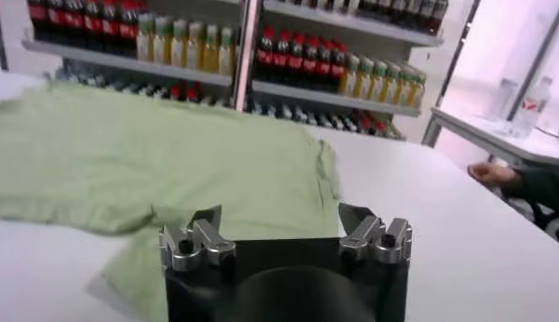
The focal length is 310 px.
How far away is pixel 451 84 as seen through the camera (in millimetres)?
2163

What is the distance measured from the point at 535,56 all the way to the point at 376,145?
86.72 inches

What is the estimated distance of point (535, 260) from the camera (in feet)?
1.26

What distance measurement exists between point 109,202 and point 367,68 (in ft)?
4.53

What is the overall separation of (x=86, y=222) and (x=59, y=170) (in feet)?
0.38

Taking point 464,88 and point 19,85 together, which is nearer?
point 19,85

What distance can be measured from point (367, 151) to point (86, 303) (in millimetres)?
546

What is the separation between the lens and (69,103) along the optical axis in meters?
0.57

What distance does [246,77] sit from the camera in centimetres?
135.5

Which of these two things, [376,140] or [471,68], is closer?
[376,140]

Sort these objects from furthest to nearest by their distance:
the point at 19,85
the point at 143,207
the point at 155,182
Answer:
the point at 19,85
the point at 155,182
the point at 143,207

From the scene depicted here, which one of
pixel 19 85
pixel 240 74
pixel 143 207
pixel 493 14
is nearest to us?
pixel 143 207

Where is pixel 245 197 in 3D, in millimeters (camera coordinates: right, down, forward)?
(-45, 48, 405)

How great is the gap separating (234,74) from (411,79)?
2.835 feet

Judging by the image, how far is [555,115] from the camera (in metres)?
2.19

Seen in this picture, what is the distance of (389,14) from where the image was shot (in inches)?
56.91

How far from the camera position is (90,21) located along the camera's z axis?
1.34 metres

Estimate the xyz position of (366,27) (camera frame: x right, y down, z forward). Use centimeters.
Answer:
(39.9, -61.5, 141.5)

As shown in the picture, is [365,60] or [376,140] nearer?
[376,140]

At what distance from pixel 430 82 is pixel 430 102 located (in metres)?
0.10

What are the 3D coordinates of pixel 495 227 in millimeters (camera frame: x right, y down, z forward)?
(321, 99, 445)

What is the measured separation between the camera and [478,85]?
216.4 cm

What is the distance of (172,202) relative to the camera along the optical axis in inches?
14.38
